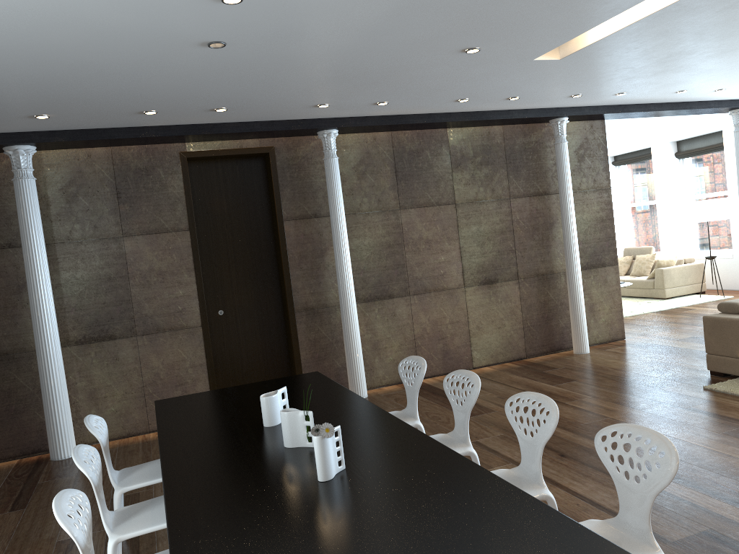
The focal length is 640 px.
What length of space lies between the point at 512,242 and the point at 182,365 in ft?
13.6

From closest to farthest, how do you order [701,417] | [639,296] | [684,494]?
[684,494]
[701,417]
[639,296]

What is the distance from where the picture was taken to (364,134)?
722 cm

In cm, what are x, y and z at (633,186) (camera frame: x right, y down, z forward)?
(597, -205, 1447)

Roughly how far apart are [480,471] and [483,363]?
5.37 metres

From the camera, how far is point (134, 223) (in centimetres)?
642

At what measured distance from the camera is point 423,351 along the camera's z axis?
295 inches

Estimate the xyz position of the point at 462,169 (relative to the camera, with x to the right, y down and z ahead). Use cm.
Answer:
(112, -129, 764)

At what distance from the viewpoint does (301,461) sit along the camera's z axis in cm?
286

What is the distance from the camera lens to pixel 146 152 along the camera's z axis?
21.1 ft

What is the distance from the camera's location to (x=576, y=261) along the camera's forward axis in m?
7.84

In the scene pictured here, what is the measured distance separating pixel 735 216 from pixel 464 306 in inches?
276

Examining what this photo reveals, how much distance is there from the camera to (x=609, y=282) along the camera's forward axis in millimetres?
8383

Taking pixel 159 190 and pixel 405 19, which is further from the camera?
pixel 159 190

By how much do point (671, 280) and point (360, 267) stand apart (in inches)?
280

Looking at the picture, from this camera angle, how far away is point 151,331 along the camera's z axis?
6484 millimetres

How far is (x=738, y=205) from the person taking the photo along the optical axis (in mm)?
11600

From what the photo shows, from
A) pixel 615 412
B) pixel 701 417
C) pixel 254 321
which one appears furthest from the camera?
pixel 254 321

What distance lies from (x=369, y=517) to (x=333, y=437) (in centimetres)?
50

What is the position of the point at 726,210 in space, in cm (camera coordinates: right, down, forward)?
(607, -114, 1089)

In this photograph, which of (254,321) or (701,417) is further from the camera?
(254,321)

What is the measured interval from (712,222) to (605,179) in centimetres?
560

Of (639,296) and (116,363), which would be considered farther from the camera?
(639,296)
